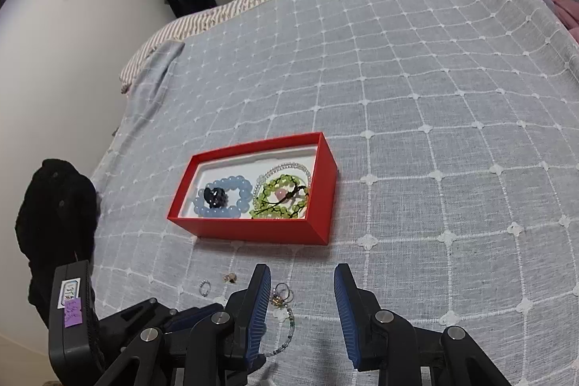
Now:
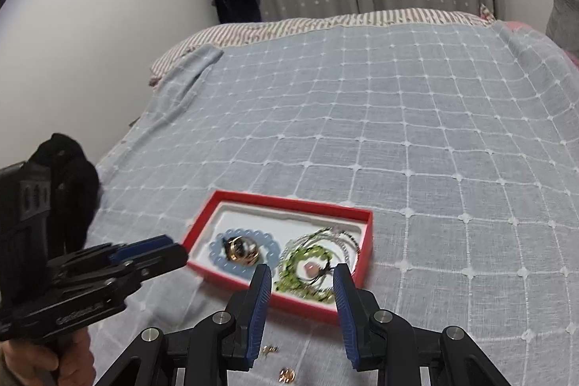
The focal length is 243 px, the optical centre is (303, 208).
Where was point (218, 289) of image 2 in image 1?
[209, 239]
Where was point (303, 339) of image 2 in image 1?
[287, 263]
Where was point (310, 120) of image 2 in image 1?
[272, 80]
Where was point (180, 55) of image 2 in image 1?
[144, 58]
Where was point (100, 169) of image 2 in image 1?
[94, 180]
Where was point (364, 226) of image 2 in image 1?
[319, 145]
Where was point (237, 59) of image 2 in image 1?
[199, 46]
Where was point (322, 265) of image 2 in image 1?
[290, 190]
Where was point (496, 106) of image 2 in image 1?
[451, 31]
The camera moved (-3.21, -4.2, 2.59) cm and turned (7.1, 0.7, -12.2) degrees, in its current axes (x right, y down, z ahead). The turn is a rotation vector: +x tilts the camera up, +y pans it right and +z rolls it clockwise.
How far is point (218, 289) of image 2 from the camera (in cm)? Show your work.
Match in image 1: (209, 239)
Lens distortion: too large to triangulate
Estimated depth ≈ 25.2 cm
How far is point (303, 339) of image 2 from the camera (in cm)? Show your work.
Match in image 1: (287, 263)
Lens distortion: too large to triangulate
Estimated depth ≈ 19.9 cm
